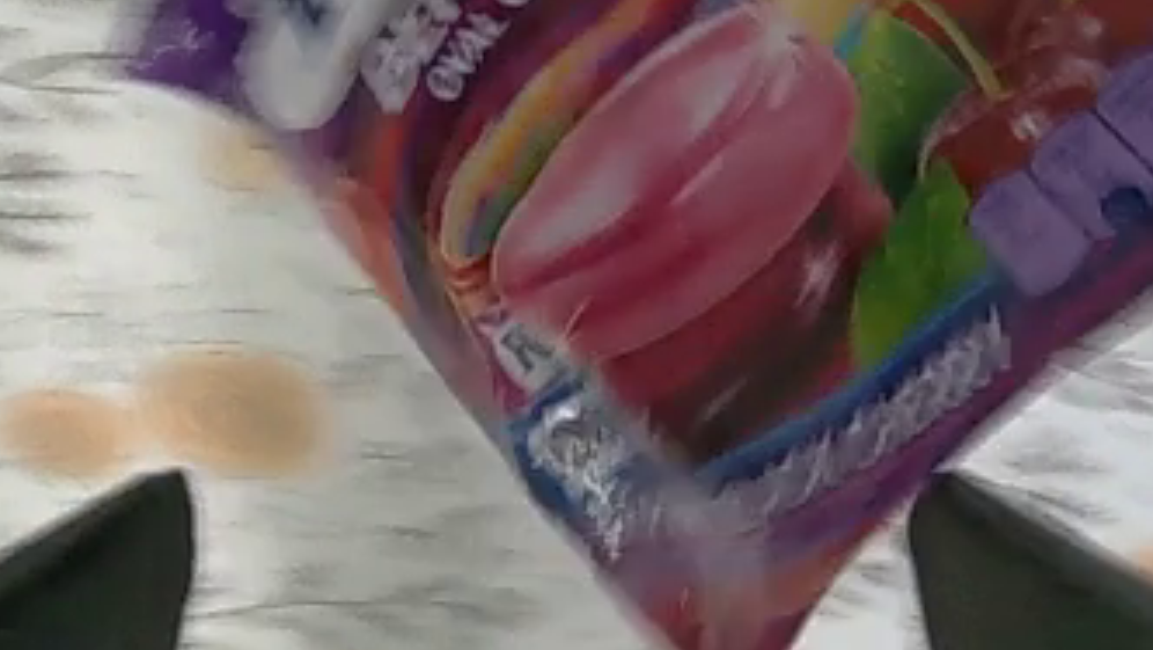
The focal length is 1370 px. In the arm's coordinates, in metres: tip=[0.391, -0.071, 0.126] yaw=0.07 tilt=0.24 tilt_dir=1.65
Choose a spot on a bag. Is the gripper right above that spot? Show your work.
Bag: pixel (831, 224)
Spot straight below the gripper: (554, 20)
Gap right in the image ~ 0.029 m
Gap up in the image ~ 0.028 m (as if seen from straight overhead; perspective puts the point's pixel below the landing spot)
Image right, in the arm's axes = (cos(yaw), sin(yaw)) = (cos(0.07), sin(0.07)) = (0.998, 0.070)
Image up, in the arm's axes = (-sin(yaw), cos(yaw)) = (-0.070, 0.998)
Move = gap right * image right + gap up * image up = 0.029 * (0.998, 0.070) + 0.028 * (-0.070, 0.998) = (0.027, 0.030) m
Target = tip + move = (0.391, -0.071) + (0.027, 0.030) = (0.418, -0.041) m
Distance to move = sqrt(0.027**2 + 0.030**2) = 0.040 m
Lined up (within 0.02 m)? 0.040 >= 0.02, so no
